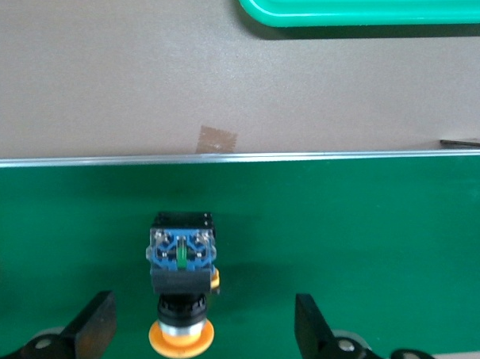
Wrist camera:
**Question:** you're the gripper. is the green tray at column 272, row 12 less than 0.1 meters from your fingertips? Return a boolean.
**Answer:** false

